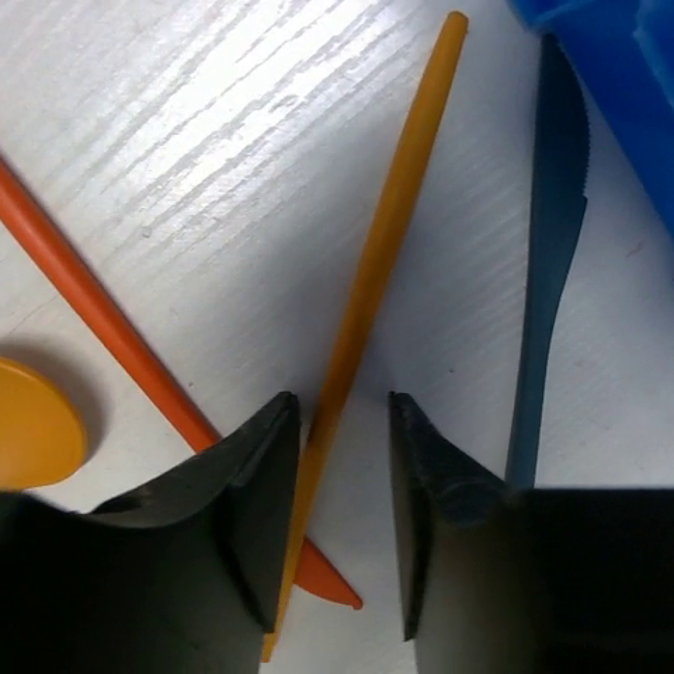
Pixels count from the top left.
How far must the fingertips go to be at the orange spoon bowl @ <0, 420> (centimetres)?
8.6 centimetres
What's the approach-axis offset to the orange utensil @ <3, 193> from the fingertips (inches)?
0.9 inches
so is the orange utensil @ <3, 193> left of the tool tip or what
Yes
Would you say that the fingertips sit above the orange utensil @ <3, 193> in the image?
No
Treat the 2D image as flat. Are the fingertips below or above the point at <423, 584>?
Above
